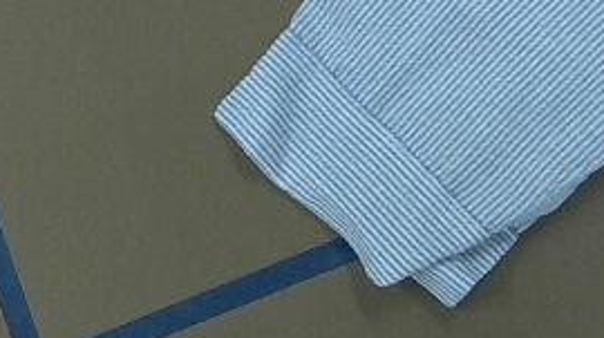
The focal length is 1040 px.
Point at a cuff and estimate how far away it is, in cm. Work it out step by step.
Position in the image: (291, 115)
Opposite edges: (249, 72), (437, 260)
Span in the image = √((437 − 249)² + (260 − 72)²) = 266 px
Real span ≈ 9.8 cm
Depth = focal length × real span / span in the image = 1040 × 9.8 / 266 = 38.3 cm
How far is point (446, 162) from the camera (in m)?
0.38
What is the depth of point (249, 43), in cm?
39.9
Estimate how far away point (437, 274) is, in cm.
37.8
